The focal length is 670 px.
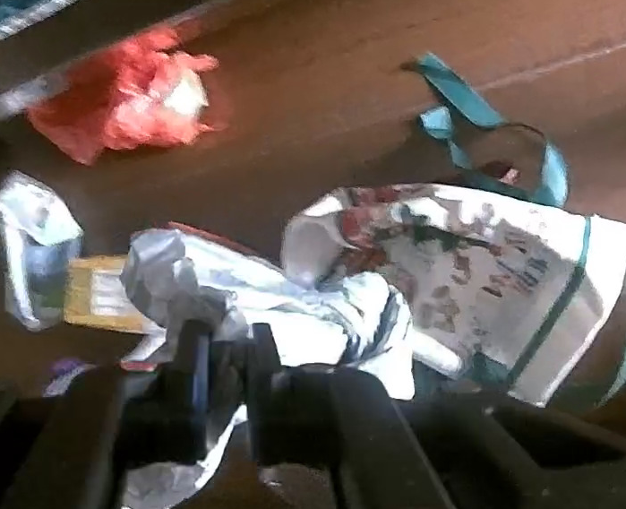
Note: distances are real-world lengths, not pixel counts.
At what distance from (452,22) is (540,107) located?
77 mm

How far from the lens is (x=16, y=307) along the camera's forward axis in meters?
0.451

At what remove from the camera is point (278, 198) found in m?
0.439

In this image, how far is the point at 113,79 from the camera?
0.427 meters

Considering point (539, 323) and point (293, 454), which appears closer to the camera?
point (293, 454)

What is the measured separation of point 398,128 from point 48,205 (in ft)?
0.885

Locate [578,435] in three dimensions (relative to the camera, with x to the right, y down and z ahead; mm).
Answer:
(34, 23, 78)

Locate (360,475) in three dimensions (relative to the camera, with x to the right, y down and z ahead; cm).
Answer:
(0.6, 2.4, 7.0)

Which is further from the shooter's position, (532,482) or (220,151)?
(220,151)

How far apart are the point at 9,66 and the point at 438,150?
27.3cm

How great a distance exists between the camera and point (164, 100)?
41.8cm

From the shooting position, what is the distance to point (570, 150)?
14.90 inches

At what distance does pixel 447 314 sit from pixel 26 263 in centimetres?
30.2

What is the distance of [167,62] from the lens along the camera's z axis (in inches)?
17.00

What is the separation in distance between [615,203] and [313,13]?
232 millimetres

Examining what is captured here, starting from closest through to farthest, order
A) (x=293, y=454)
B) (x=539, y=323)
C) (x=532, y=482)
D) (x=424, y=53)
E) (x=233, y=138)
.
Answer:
(x=532, y=482)
(x=293, y=454)
(x=539, y=323)
(x=424, y=53)
(x=233, y=138)

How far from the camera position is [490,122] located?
39.3cm

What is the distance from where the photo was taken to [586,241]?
0.311m

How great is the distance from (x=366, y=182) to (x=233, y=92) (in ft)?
0.372

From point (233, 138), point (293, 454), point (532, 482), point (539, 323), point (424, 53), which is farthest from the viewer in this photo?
point (233, 138)

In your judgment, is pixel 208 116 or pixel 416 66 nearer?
pixel 416 66

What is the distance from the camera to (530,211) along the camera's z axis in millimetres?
316

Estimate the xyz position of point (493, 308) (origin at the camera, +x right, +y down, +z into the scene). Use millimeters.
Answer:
(101, 31, 365)
